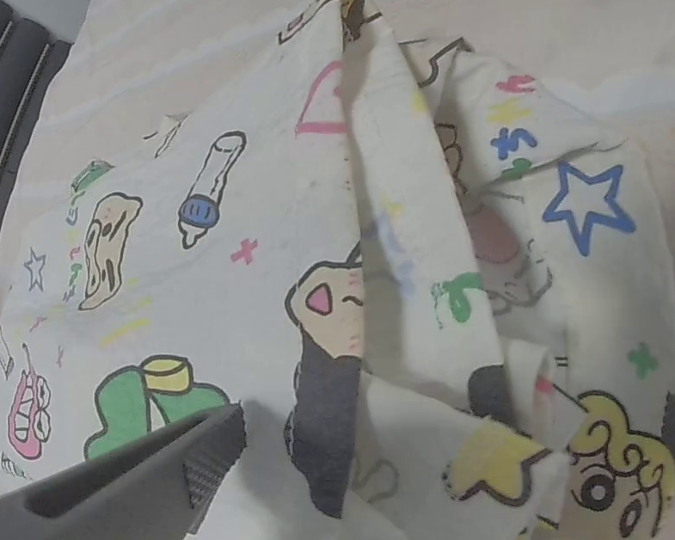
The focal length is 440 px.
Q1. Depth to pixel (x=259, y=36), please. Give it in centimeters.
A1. Approximately 21.8 cm

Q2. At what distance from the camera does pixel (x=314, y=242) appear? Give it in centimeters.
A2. Approximately 10.2 cm

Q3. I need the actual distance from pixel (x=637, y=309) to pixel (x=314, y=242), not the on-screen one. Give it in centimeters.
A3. Approximately 8.0 cm

